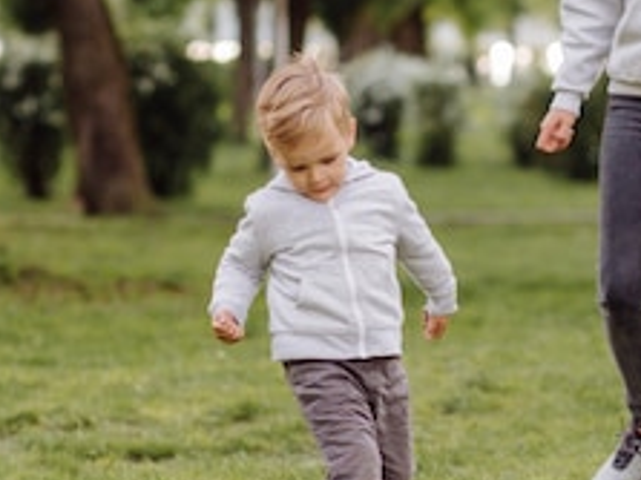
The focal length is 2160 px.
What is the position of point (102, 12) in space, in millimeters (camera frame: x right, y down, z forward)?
(-1954, -2033, 19391)

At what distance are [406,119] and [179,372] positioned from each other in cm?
2130

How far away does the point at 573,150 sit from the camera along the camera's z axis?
25702mm

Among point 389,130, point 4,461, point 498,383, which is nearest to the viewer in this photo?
point 4,461

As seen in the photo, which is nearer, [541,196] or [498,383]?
[498,383]

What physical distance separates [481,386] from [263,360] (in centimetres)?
126

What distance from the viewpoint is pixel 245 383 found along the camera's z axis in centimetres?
918

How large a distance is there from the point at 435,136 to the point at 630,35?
79.8ft

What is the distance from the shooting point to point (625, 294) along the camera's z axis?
5911 mm

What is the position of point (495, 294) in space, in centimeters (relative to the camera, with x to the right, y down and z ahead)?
(106, 33, 1307)

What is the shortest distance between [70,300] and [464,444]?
4.85 m

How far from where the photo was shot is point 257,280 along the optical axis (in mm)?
5357

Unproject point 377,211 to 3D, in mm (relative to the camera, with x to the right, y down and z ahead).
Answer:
(142, -71, 5342)

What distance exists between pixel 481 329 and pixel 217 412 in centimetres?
319

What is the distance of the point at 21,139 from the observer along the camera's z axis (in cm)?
2300

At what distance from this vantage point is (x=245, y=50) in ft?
117

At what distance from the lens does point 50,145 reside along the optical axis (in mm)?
23027

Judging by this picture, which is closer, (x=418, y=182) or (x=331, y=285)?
(x=331, y=285)

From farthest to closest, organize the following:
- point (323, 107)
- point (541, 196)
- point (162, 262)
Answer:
point (541, 196)
point (162, 262)
point (323, 107)

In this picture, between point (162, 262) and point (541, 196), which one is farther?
point (541, 196)

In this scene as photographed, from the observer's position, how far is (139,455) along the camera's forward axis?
7567mm

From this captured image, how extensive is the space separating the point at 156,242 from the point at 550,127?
36.4 feet

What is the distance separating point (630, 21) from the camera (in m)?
5.77
